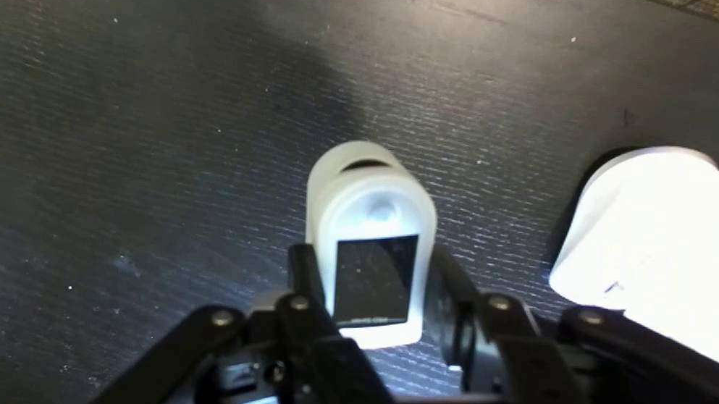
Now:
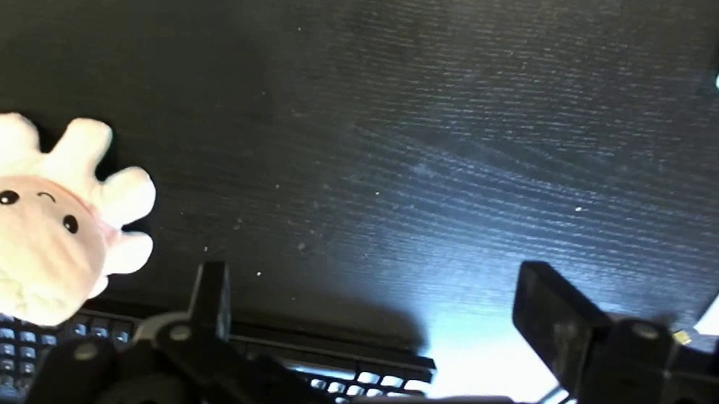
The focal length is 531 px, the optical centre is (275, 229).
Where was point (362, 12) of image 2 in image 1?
[24, 48]
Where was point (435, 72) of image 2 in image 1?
[126, 140]
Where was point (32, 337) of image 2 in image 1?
out of view
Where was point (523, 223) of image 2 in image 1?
hidden
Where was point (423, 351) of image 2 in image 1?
out of view
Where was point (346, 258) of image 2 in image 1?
[39, 369]
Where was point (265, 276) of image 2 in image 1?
out of view
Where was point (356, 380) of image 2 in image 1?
out of view
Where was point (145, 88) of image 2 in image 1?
out of view
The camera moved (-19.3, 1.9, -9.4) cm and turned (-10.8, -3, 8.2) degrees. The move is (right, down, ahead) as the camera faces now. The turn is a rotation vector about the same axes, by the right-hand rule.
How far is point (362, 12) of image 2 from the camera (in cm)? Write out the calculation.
In image 1: (24, 48)
Lens distortion: small
Corrected for the turn = (24, 48) rotated by (10.8, 3, -8.2) degrees = (7, -27)
Parallax in x = 7 - 362 = -355 px
Pixels from centre = 7 - 275 = -268 px
Depth = (focal length · move right - pixels from centre · move ahead) / parallax = (531 · (-19.3) - (-268) · (-9.4)) / (-355) = (-10248.3 - 2519.2) / (-355) = -12767.5 / (-355) = 36.0 cm
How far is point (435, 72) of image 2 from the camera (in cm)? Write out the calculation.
In image 1: (126, 140)
Lens distortion: small
Corrected for the turn = (126, 140) rotated by (10.8, 3, -8.2) degrees = (131, 56)
Parallax in x = 131 - 435 = -304 px
Pixels from centre = 131 - 275 = -144 px
Depth = (focal length · move right - pixels from centre · move ahead) / parallax = (531 · (-19.3) - (-144) · (-9.4)) / (-304) = (-10248.3 - 1353.6) / (-304) = -11601.9 / (-304) = 38.2 cm
